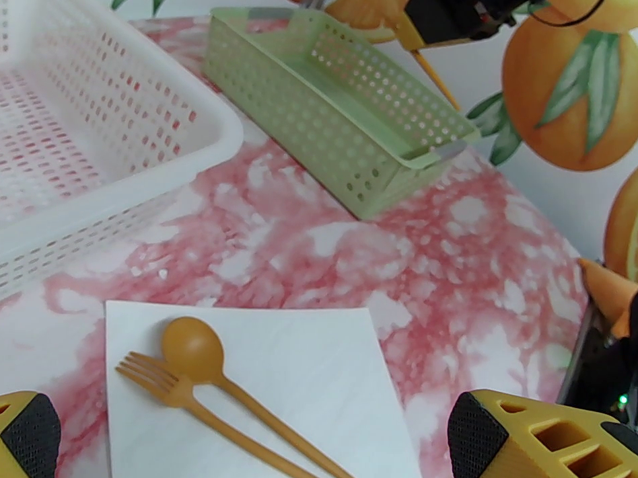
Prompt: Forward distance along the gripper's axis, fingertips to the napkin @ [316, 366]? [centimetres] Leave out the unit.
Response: 15.2

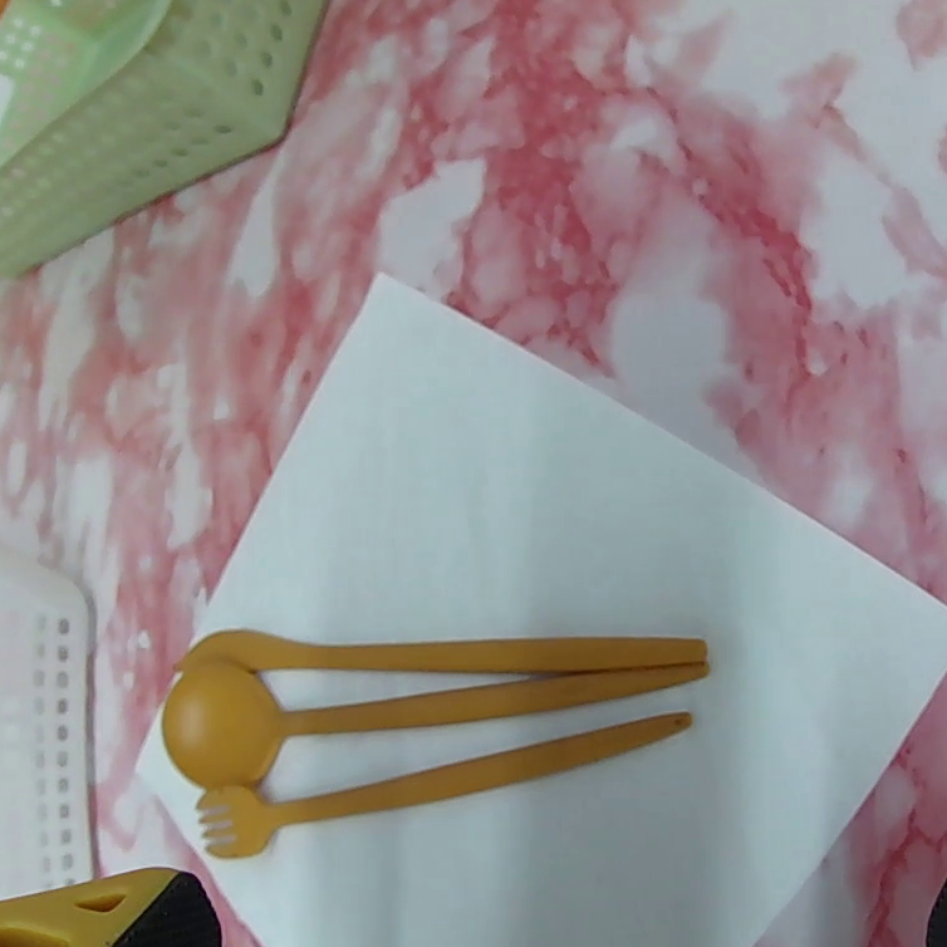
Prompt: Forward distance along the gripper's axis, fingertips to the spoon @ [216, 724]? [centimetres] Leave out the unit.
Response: 12.3

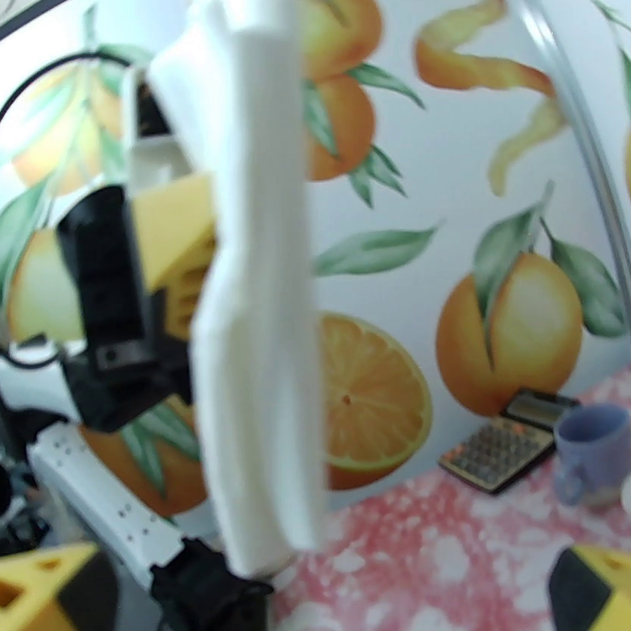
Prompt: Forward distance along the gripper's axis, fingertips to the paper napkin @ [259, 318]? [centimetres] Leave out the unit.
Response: 4.3

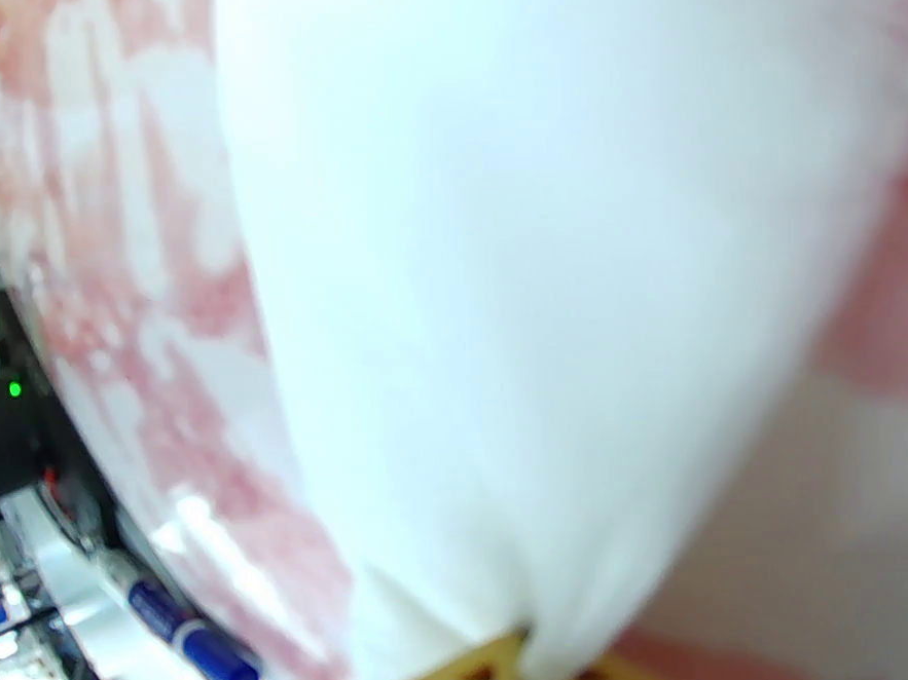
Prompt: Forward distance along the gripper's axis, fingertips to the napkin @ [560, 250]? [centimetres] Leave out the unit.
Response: 1.6

